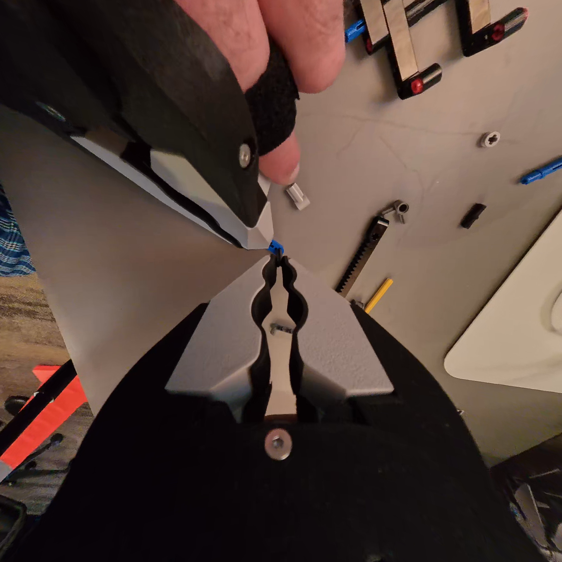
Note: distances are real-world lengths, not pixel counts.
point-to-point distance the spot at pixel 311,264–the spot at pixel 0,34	156 millimetres.
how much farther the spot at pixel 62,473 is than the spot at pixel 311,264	1774 millimetres.
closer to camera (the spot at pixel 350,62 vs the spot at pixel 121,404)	The spot at pixel 121,404.
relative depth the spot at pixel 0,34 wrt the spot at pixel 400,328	-168 millimetres.
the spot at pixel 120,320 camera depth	207 millimetres.
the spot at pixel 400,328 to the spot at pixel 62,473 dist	3018 millimetres.
